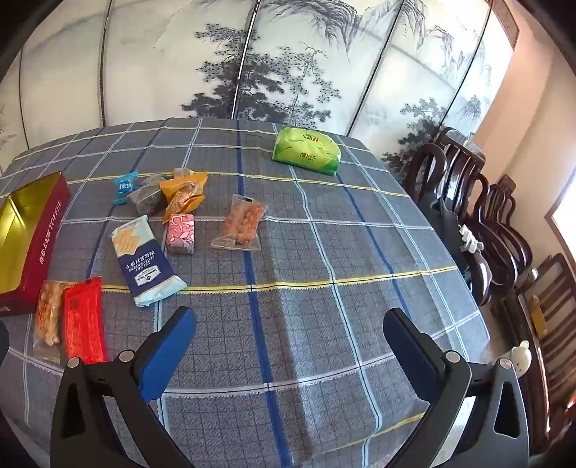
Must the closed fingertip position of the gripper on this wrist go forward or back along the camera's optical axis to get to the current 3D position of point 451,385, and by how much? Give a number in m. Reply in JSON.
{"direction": "back", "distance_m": 0.084}

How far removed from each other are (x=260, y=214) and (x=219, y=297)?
0.401ft

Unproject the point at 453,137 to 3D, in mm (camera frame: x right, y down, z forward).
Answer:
(846, -548, 809)

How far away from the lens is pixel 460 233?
25.62 inches

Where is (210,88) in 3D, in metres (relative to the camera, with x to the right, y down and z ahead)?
(-0.254, -0.503, 0.551)

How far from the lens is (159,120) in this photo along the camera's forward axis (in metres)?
0.468

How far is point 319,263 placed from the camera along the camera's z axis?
0.290 meters

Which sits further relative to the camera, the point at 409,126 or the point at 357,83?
the point at 409,126

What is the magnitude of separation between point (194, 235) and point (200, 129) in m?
0.354

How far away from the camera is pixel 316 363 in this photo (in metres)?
0.206

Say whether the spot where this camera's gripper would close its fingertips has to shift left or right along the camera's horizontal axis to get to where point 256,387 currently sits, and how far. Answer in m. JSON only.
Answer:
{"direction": "left", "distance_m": 0.032}

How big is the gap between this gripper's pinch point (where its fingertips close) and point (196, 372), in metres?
0.129

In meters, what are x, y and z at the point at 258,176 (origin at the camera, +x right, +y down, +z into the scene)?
(-0.055, -0.122, 0.385)

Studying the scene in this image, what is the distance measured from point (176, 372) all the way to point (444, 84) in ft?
4.320

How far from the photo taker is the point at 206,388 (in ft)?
0.533

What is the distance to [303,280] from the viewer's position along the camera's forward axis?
0.878 ft

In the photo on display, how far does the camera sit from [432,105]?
74.8cm

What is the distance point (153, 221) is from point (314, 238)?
0.232 metres

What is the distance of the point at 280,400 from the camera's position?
0.565 feet

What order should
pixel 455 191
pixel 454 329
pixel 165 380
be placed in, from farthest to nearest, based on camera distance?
pixel 455 191 > pixel 454 329 > pixel 165 380

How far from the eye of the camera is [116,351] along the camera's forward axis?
0.151 m

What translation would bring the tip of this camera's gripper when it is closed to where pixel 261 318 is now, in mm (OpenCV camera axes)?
(-30, 42, 95)

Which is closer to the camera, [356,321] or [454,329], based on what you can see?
[356,321]

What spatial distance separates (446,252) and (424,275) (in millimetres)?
132

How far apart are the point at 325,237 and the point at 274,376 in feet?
0.680

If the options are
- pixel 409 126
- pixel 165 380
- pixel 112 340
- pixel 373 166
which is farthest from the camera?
pixel 409 126

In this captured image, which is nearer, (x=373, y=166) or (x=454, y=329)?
(x=454, y=329)
